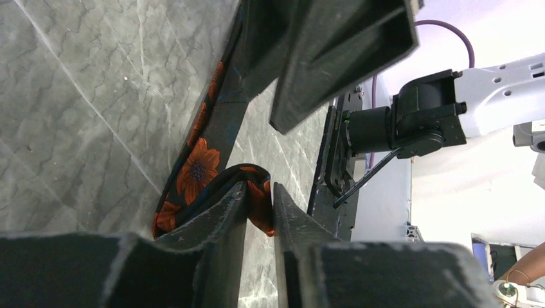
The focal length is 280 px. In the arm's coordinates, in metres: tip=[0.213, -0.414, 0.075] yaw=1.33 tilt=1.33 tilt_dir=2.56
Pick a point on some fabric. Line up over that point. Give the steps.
Fabric: pixel (201, 181)
Spot straight below the gripper: (204, 194)
Gap right in the picture ≈ -0.002 m
Gap up in the picture ≈ 0.009 m
Picture right, in the arm's axes = (cos(yaw), sin(yaw)) = (cos(1.33), sin(1.33)) = (0.238, 0.971)
Picture up, in the arm's axes = (-sin(yaw), cos(yaw)) = (-0.971, 0.238)
Move = gap right · picture right + gap up · picture up = -0.002 · (0.238, 0.971) + 0.009 · (-0.971, 0.238) = (-0.009, 0.000) m
Goal = tip + move = (0.213, -0.414) + (-0.009, 0.000) = (0.204, -0.414) m
Length of the move = √((-0.009)² + 0.000²) = 0.009 m
Already lined up (within 0.02 m)? 0.009 < 0.02, so yes
